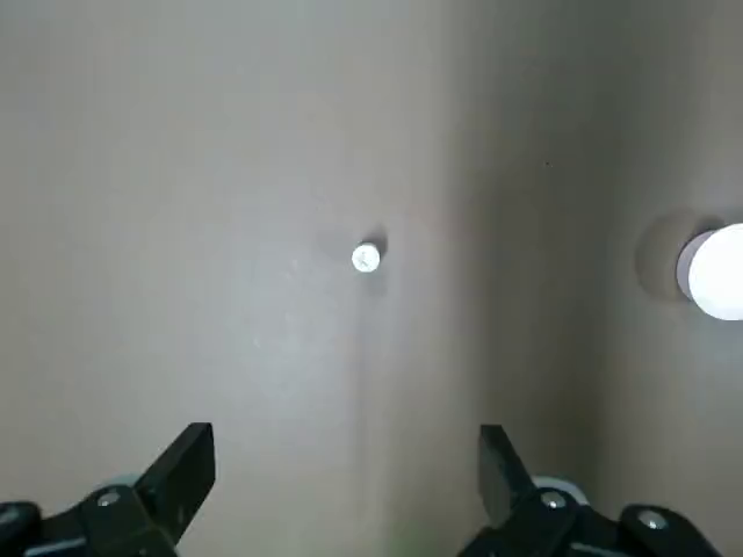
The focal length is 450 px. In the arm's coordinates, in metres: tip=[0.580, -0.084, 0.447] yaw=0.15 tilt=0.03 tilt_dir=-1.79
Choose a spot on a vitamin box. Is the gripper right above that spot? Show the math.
Vitamin box: pixel (366, 257)
Spot straight below the gripper: (376, 270)
Gap right in the picture ≈ -0.012 m
Gap up in the picture ≈ 0.022 m
Picture right, in the arm's axes = (cos(yaw), sin(yaw)) = (cos(0.15), sin(0.15)) = (0.989, 0.149)
Picture up, in the arm's axes = (-sin(yaw), cos(yaw)) = (-0.149, 0.989)
Move = gap right * picture right + gap up * picture up = -0.012 * (0.989, 0.149) + 0.022 * (-0.149, 0.989) = (-0.015, 0.020) m
Goal = tip + move = (0.580, -0.084) + (-0.015, 0.020) = (0.565, -0.064) m
Distance to move = sqrt((-0.015)^2 + 0.020^2) = 0.025 m
Lined up (within 0.02 m)? 0.025 >= 0.02, so no
